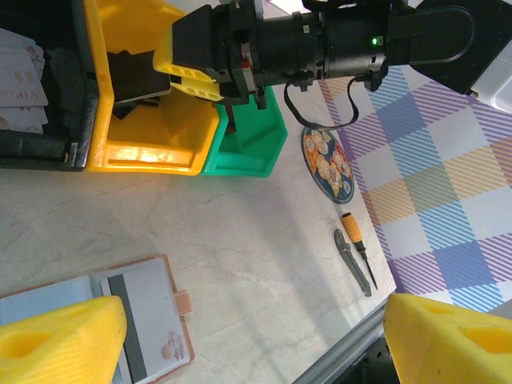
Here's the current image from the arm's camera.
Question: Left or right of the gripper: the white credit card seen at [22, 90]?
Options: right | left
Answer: left

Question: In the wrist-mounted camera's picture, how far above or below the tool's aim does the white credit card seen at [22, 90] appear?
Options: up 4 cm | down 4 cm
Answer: up 4 cm

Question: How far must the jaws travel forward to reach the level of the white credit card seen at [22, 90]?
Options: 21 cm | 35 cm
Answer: 21 cm

